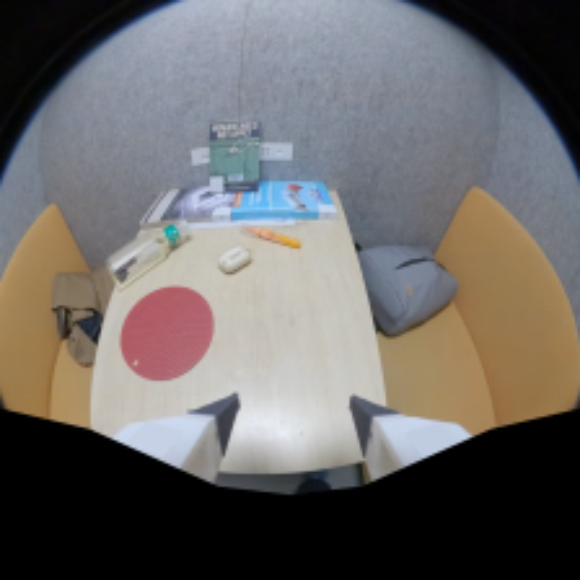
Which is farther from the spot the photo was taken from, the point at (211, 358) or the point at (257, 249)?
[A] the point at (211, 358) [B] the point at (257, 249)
[B]
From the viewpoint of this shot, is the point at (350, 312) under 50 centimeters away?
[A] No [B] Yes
[B]
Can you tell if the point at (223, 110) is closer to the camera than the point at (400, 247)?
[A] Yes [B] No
[A]
